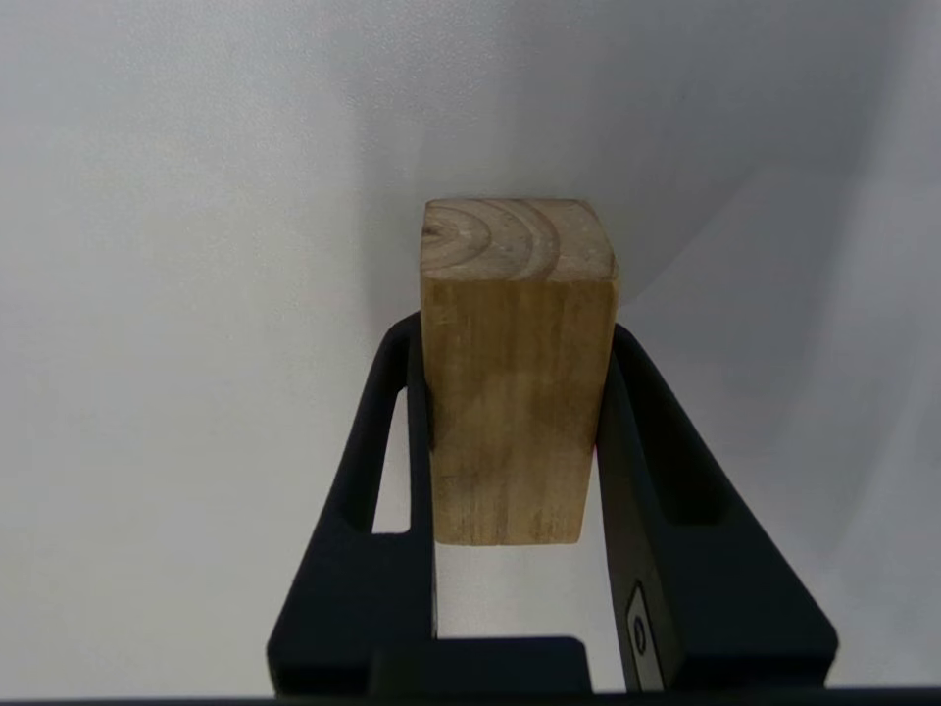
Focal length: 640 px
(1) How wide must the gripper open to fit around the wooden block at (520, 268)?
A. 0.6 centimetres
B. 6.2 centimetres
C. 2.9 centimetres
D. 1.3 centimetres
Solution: C
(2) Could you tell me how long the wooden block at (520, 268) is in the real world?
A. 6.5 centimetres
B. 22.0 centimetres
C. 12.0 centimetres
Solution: A
